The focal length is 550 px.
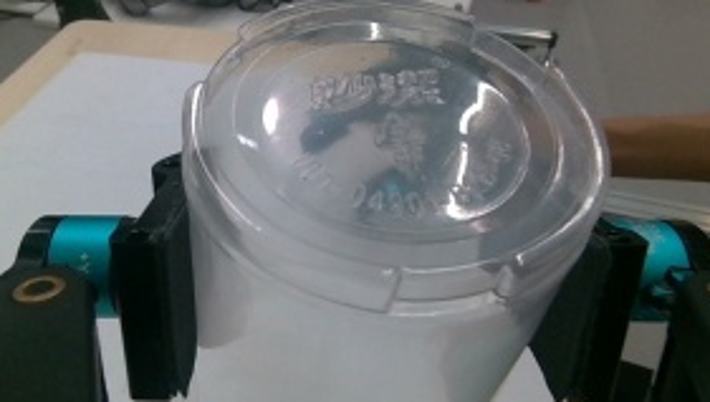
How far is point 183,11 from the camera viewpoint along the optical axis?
6.267 ft

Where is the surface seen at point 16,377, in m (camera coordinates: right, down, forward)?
(-0.033, 0.017, 0.051)

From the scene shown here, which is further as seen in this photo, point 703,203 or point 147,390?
point 703,203

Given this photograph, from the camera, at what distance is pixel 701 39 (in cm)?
199.6

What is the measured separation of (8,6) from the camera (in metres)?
1.922

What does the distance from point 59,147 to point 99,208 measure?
101 millimetres

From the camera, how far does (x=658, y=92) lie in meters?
1.730

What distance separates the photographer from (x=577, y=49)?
1903mm

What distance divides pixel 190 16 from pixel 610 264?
79.44 inches

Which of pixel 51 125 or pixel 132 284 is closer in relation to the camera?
pixel 132 284

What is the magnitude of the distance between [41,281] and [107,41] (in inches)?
26.88

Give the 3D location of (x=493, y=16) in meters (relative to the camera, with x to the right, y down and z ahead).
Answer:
(0.510, -0.685, 2.066)

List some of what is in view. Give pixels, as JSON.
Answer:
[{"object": "cup", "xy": [392, 211]}]

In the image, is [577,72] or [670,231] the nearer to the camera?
[670,231]

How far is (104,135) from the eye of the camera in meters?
0.504

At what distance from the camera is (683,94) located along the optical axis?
172.8 centimetres

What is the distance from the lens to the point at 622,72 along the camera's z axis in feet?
5.918

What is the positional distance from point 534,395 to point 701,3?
7.840 feet
